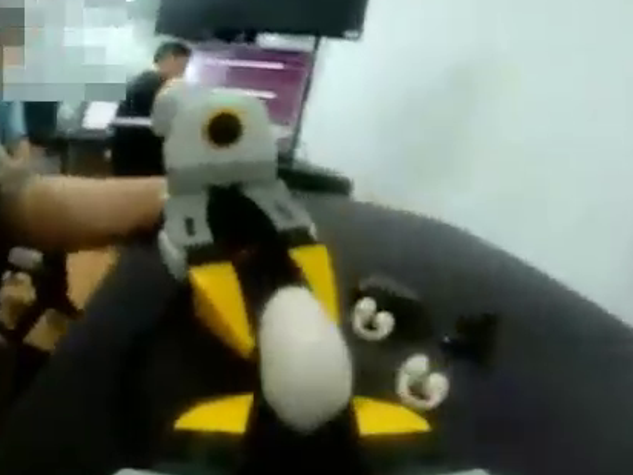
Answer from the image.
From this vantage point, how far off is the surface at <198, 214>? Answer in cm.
18.8 cm
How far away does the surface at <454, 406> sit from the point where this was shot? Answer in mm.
143 mm
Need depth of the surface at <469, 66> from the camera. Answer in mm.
778 mm
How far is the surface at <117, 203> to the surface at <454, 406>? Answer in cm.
30.8 cm
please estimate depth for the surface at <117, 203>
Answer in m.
0.262 m
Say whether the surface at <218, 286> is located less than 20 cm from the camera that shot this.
Yes
